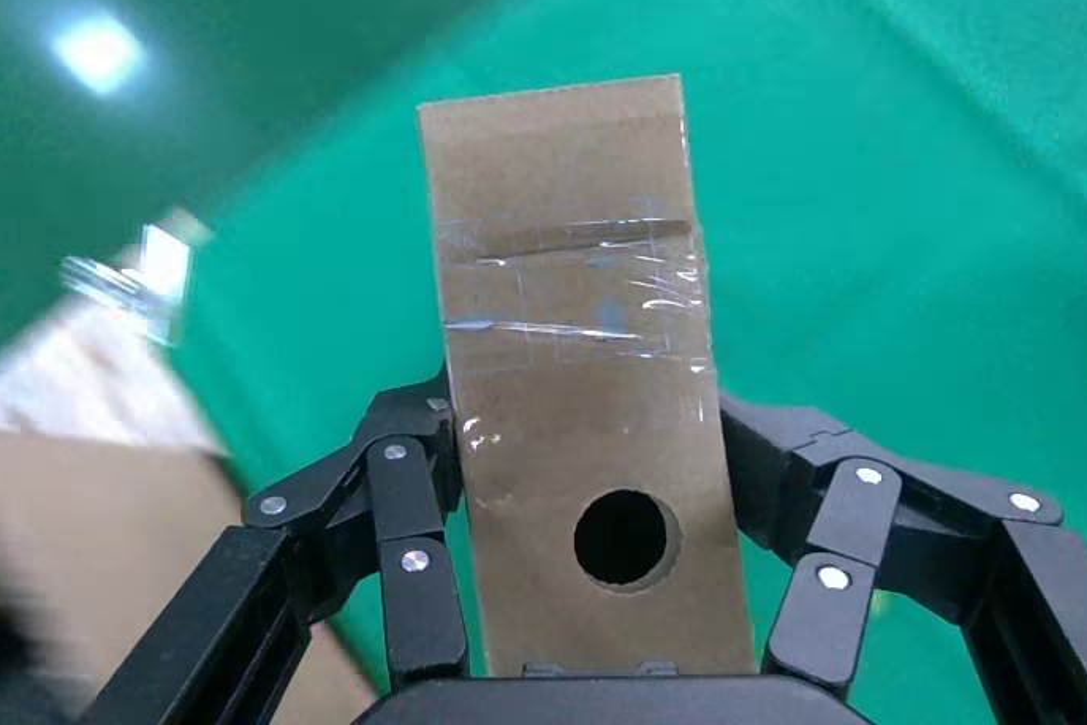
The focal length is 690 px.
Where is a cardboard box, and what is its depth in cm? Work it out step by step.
Pixel: (557, 170)
Endpoints: (455, 404), (712, 372)
Size in pixels = √((712 - 455)² + (404 - 372)²) = 259 px
Real size ≈ 5.0 cm
Depth = focal length · real size / size in pixels = 690 · 5.0 / 259 = 13.3 cm
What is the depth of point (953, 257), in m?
0.468
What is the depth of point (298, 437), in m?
0.448
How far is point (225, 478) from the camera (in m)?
0.435
